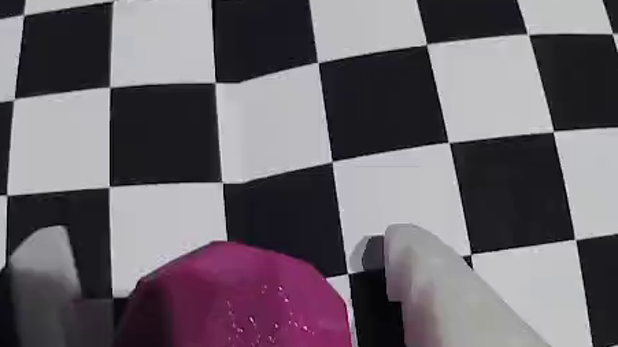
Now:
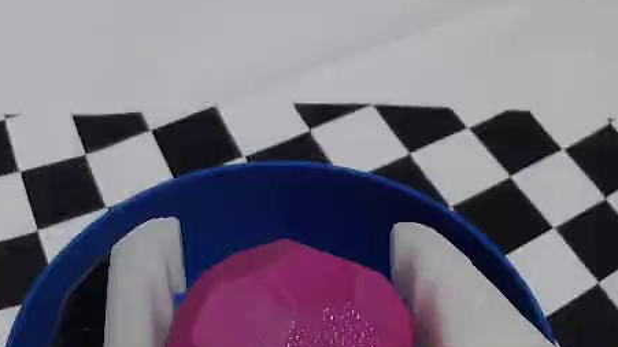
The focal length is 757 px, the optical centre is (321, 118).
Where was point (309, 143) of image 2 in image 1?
out of view
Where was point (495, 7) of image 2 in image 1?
out of view
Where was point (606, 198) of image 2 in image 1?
out of view
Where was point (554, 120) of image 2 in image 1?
out of view
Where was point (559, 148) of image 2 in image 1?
out of view
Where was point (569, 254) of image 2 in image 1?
out of view
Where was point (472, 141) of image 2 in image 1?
out of view
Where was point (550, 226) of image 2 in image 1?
out of view
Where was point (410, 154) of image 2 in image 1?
out of view
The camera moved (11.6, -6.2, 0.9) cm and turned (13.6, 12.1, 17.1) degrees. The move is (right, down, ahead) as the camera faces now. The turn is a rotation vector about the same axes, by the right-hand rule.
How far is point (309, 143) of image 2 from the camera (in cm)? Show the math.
In image 1: out of view, so can't triangulate
Depth: about 20.5 cm
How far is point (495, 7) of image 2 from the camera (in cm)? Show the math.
In image 1: out of view, so can't triangulate
Depth: about 24.5 cm
